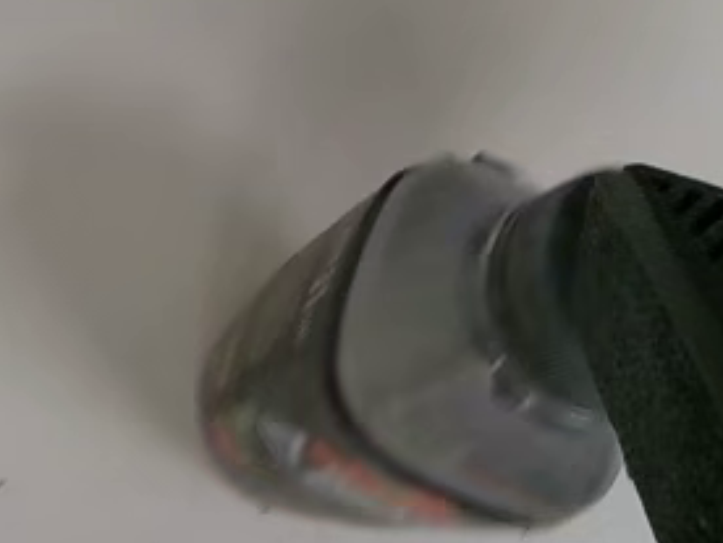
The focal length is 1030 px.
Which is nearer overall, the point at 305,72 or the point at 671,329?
the point at 671,329

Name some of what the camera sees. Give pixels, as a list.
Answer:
- bottle (396,363)

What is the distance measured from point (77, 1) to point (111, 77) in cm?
2.7

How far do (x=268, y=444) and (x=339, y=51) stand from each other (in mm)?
149

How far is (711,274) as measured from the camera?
0.100m

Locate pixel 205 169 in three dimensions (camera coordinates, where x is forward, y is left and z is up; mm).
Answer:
(313, 48, 32)

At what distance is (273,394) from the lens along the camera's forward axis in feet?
0.763

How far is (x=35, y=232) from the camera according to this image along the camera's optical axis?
28.6 centimetres

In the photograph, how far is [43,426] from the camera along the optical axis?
0.278 metres

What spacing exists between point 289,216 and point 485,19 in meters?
0.113

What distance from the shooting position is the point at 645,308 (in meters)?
0.102

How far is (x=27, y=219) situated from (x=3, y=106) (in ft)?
0.114

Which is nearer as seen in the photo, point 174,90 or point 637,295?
point 637,295

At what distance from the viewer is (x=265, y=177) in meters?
0.321

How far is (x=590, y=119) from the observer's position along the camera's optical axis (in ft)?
1.250

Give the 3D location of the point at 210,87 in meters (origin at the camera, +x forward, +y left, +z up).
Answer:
(0.319, 0.048, 0.058)

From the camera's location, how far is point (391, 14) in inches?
13.93

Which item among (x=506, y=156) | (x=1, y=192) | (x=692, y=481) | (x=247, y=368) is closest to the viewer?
(x=692, y=481)
